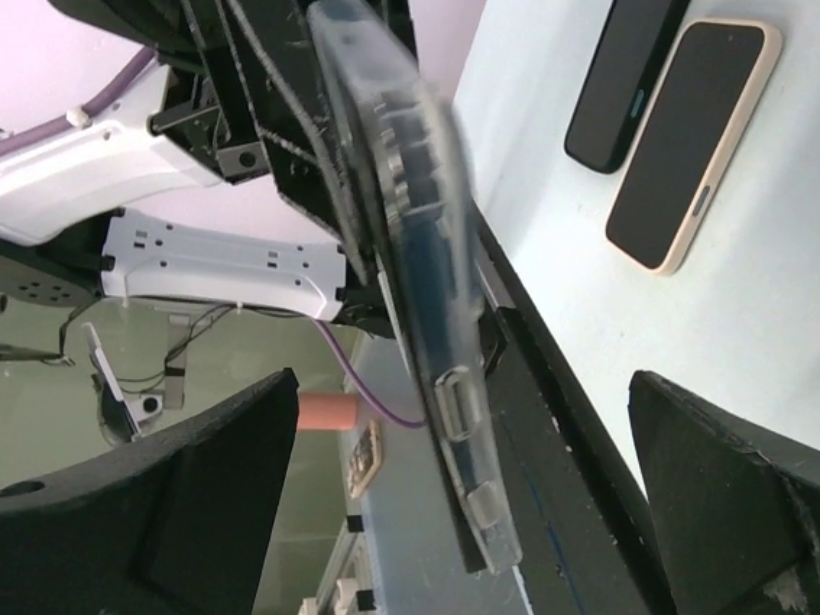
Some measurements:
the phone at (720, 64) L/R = right
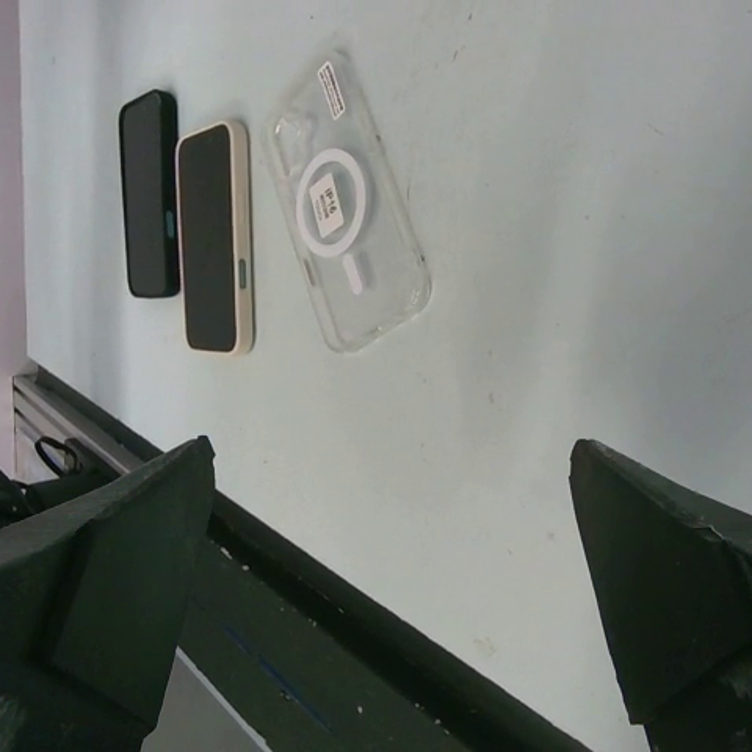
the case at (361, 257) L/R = left
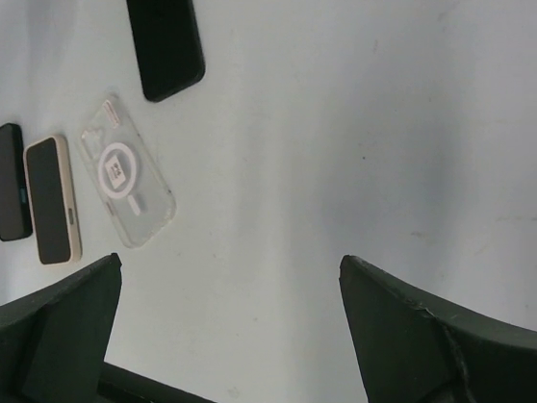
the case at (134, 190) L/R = left
